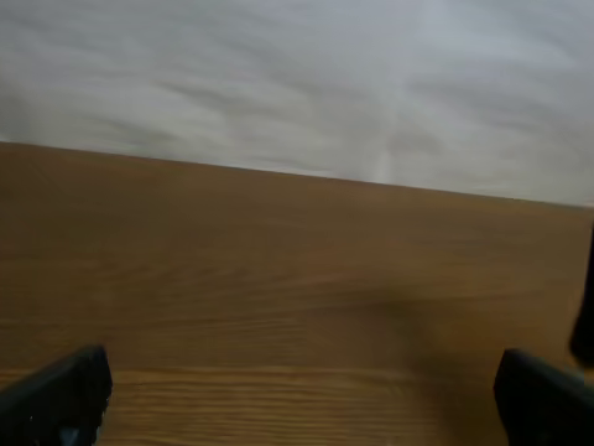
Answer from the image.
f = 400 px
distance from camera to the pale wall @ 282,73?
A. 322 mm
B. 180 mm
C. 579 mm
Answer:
C.
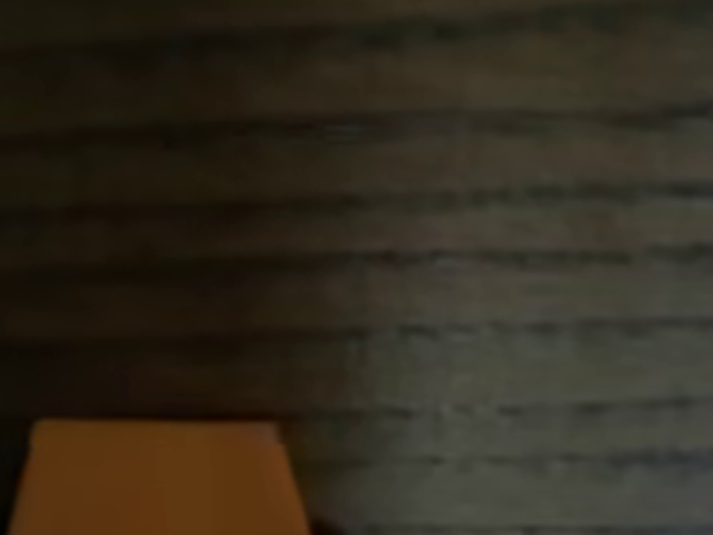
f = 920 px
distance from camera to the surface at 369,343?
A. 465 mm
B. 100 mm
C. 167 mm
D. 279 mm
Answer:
B.
